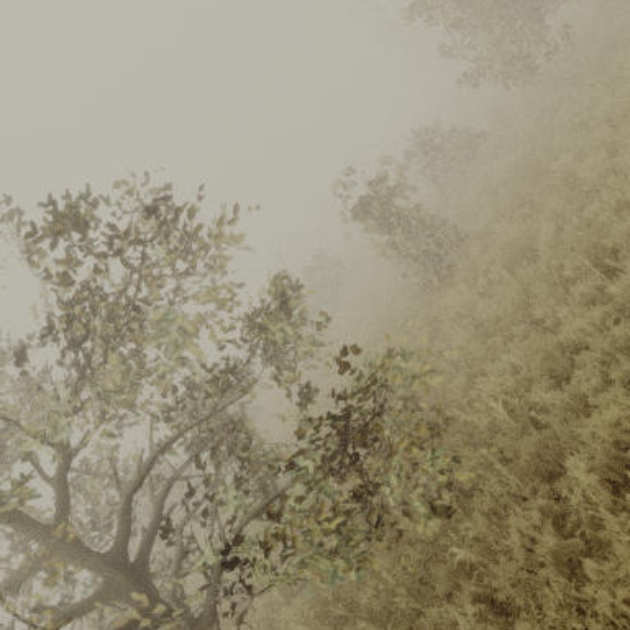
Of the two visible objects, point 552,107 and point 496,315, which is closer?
point 496,315

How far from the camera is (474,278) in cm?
1005

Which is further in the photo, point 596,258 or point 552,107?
point 552,107

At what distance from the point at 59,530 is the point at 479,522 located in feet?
12.6

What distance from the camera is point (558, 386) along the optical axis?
627 centimetres

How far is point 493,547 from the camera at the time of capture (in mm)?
4615

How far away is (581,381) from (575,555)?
1.87 m

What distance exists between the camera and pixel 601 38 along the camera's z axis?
37.7 feet

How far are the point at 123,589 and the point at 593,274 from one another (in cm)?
694

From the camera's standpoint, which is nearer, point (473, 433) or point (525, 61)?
point (473, 433)

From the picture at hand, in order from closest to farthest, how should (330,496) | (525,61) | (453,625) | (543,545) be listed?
1. (543,545)
2. (453,625)
3. (330,496)
4. (525,61)

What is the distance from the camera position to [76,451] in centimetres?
647

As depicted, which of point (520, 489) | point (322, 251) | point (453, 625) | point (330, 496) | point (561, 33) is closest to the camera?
point (453, 625)

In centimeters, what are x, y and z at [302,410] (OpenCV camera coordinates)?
(-15, 126, 673)

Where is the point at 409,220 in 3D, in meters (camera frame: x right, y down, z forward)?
(2.00, -1.93, 11.08)

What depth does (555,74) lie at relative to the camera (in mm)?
13271

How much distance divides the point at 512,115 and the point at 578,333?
11.3 metres

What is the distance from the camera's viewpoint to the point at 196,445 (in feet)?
27.4

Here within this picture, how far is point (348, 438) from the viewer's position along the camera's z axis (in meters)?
5.62

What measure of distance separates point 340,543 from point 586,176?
6645mm

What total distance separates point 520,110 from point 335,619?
1366 centimetres

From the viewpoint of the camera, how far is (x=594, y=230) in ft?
22.0

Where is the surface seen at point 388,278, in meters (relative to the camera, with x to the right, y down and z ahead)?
(2.30, -1.09, 16.39)
